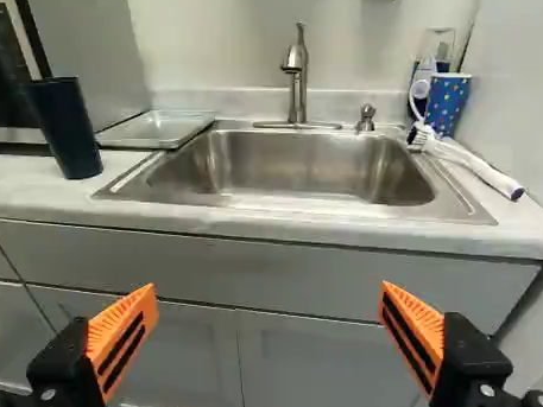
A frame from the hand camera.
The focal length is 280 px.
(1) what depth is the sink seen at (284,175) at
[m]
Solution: Approx. 0.86 m.
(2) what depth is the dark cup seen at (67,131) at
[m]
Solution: Approx. 0.49 m.
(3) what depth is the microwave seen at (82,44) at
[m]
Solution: Approx. 0.63 m.
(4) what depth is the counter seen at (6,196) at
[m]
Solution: Approx. 0.49 m.
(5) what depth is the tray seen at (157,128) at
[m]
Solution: Approx. 0.85 m.
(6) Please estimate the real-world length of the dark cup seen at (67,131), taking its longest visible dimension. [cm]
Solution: Approx. 17 cm.
